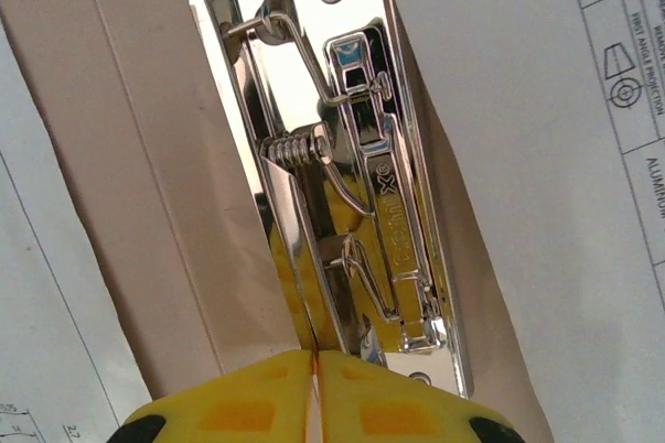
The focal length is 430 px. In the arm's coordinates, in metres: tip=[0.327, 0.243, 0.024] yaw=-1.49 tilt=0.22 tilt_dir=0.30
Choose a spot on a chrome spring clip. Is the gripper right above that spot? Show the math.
Chrome spring clip: pixel (345, 172)
Spot straight below the gripper: (317, 350)
Offset right in the picture ≈ 0.004 m
Offset up in the picture ≈ 0.043 m
Picture right, in the arm's axes = (cos(yaw), sin(yaw)) = (cos(-1.49), sin(-1.49)) = (0.081, -0.997)
Picture up, in the arm's axes = (-sin(yaw), cos(yaw)) = (0.997, 0.081)
Move = offset right × picture right + offset up × picture up = 0.004 × (0.081, -0.997) + 0.043 × (0.997, 0.081) = (0.043, -0.001) m
New position = tip + move = (0.327, 0.243) + (0.043, -0.001) = (0.370, 0.242) m
Length of the move = √(0.043² + (-0.001)²) = 0.043 m
Lined up (within 0.02 m)? 0.043 ≥ 0.02, so no
